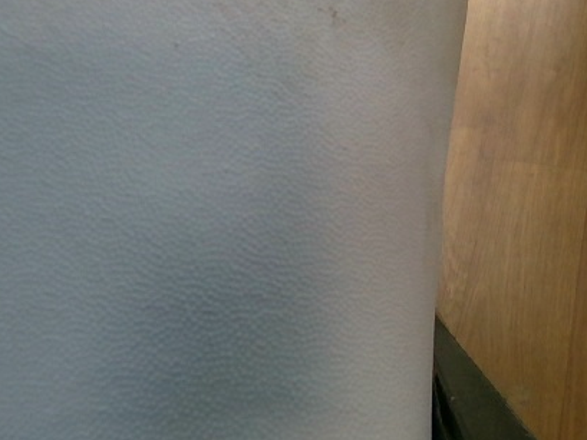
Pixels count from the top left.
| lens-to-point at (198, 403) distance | 62 mm. |
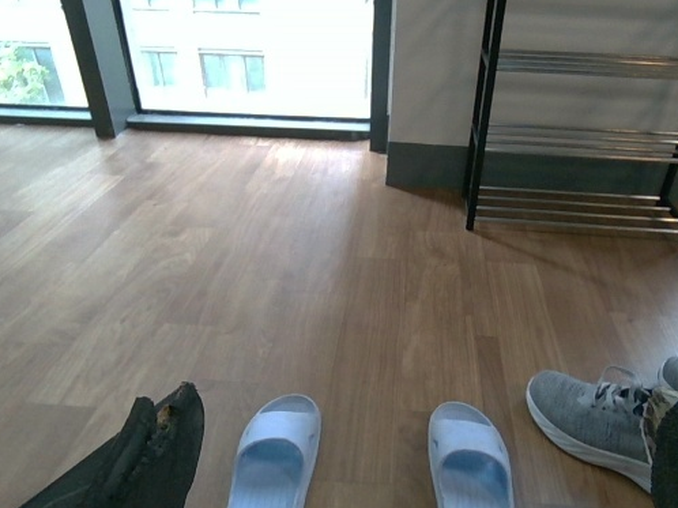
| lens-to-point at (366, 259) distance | 1103 mm. |
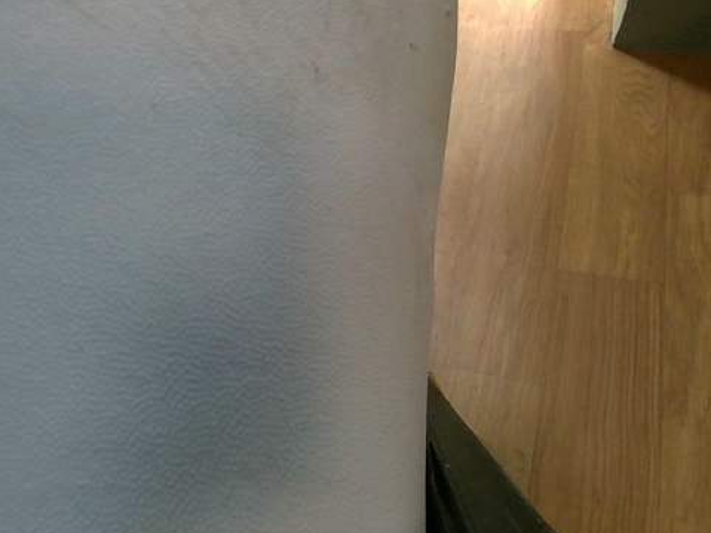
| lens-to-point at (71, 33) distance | 59 mm. |
